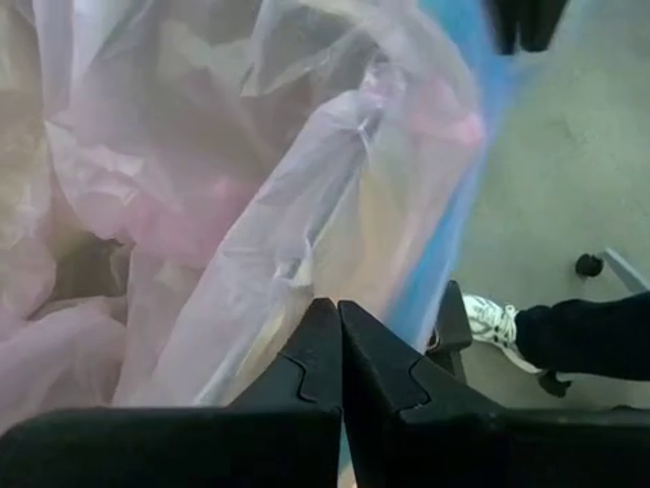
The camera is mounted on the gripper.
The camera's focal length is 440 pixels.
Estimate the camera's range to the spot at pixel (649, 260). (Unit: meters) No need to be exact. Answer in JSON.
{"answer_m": 1.42}
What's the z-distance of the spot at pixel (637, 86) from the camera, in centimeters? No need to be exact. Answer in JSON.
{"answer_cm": 181}
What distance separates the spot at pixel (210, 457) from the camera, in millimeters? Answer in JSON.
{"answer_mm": 35}
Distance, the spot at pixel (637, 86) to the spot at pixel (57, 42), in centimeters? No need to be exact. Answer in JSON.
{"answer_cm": 219}
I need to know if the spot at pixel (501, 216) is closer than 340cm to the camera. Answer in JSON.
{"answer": true}
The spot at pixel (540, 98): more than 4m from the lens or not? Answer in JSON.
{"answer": false}
